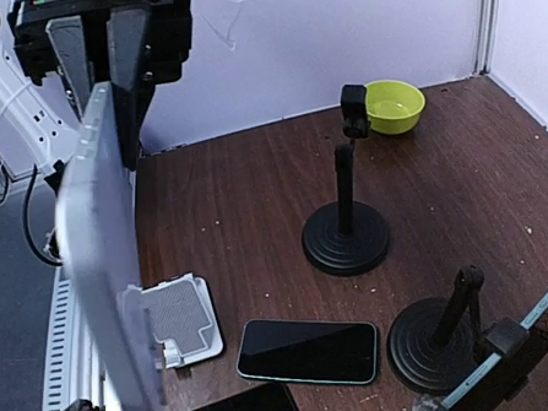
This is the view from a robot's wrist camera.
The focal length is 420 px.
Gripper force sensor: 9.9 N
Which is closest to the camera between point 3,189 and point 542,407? Going with point 542,407.
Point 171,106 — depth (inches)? Estimated at 28.6 in.
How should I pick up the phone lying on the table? Gently, by its edges
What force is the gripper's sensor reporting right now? 9.9 N
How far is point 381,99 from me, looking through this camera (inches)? 27.0 in from the camera.
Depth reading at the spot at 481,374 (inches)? The depth is 9.3 in.
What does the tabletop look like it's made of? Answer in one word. Wood
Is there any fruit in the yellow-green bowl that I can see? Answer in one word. No
